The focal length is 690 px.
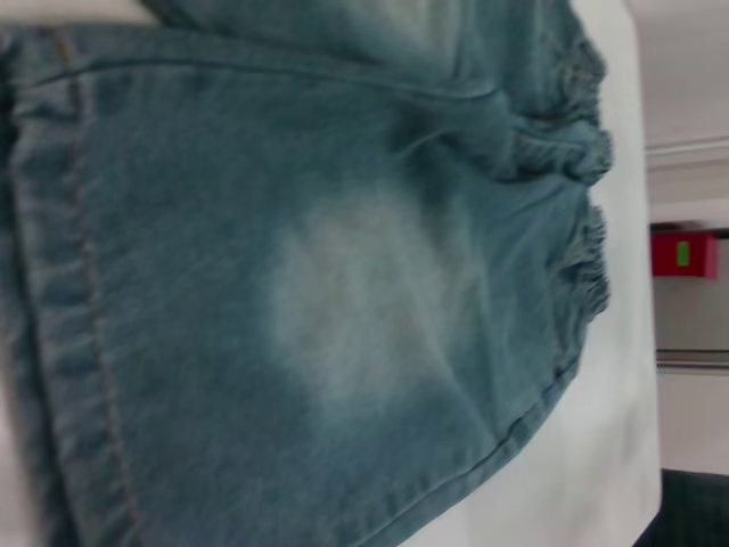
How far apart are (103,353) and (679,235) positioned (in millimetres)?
3554

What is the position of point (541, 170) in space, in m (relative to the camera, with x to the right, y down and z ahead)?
(0.121, -0.070, 0.459)

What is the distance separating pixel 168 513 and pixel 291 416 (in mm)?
60

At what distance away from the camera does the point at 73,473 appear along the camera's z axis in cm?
18.0

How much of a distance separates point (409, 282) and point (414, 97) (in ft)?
0.304

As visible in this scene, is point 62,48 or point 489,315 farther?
point 489,315

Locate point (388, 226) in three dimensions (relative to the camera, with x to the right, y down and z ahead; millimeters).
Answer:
(14, -22, 309)

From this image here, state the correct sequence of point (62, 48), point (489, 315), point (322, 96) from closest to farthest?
point (62, 48) < point (322, 96) < point (489, 315)

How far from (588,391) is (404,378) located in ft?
1.019

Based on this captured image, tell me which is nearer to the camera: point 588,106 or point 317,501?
point 317,501

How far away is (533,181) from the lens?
42.0cm

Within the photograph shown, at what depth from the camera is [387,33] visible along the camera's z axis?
0.324m

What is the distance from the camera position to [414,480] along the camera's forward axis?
0.317 metres

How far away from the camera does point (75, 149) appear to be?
0.180 m

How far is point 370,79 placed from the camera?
0.238 meters

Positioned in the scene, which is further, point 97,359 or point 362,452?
point 362,452

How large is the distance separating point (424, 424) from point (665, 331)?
11.095 feet

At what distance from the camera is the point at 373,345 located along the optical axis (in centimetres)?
29.4

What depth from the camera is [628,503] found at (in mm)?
660

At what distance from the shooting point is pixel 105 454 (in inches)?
7.36

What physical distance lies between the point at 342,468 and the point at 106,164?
0.150 meters

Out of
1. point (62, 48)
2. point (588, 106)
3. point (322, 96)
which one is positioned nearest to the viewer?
point (62, 48)

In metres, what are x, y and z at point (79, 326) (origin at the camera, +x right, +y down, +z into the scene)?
(-0.072, 0.013, 0.182)
